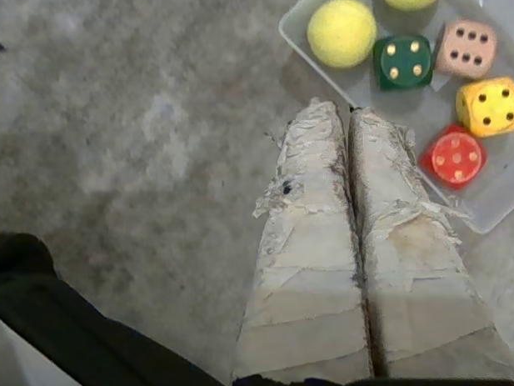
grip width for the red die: 2.0 inches.
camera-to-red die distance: 19.4 inches.
